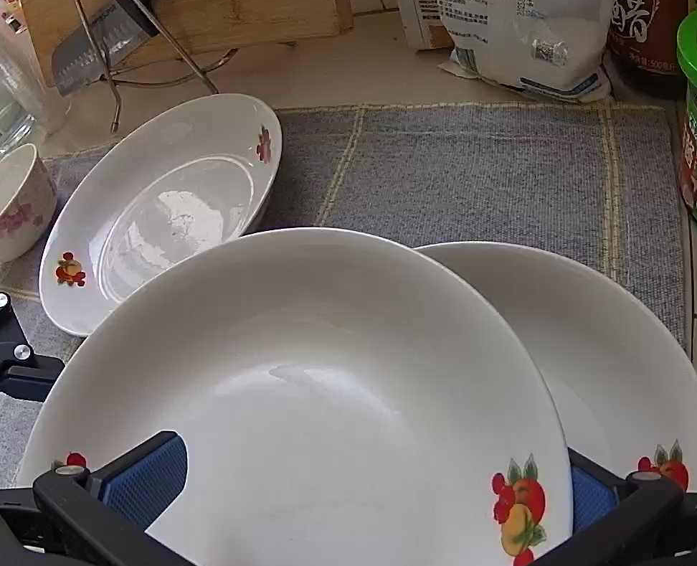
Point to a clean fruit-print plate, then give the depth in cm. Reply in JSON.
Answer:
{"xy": [306, 398], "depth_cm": 16.4}

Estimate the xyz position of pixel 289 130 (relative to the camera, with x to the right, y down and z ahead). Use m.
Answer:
(-0.038, -0.099, 0.336)

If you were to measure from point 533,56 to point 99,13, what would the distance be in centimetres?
32.2

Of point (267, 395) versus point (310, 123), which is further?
point (310, 123)

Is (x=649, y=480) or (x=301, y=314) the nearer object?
(x=649, y=480)

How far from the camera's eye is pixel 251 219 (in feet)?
0.843

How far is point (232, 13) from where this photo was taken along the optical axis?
309mm

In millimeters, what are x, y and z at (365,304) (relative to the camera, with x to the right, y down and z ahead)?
(5, 6, 159)

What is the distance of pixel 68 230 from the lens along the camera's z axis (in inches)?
13.03

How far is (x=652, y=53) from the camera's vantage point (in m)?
0.223

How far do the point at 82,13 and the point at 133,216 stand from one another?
17.6 cm

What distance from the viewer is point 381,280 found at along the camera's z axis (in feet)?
0.506

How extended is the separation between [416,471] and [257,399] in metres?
0.057

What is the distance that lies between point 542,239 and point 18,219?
0.368m

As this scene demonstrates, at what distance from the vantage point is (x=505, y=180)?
0.816 feet

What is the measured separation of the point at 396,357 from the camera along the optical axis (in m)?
0.153

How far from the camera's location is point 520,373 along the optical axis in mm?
121

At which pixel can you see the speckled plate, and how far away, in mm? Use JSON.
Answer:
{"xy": [629, 369], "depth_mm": 159}

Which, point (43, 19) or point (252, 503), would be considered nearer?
point (252, 503)
